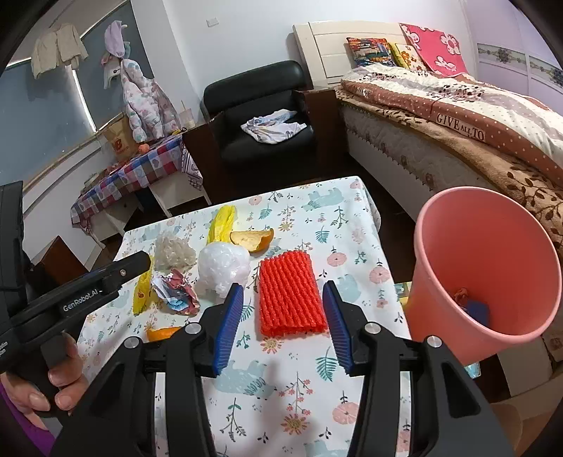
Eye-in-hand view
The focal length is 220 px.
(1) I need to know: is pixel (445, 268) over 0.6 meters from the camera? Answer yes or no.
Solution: No.
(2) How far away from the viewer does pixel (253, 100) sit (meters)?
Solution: 1.412
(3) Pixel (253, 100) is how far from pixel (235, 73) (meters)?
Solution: 0.369
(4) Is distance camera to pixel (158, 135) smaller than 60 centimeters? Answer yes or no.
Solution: No.
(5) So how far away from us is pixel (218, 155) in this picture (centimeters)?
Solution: 117.6
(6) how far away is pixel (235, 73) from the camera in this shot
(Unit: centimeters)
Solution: 142.2
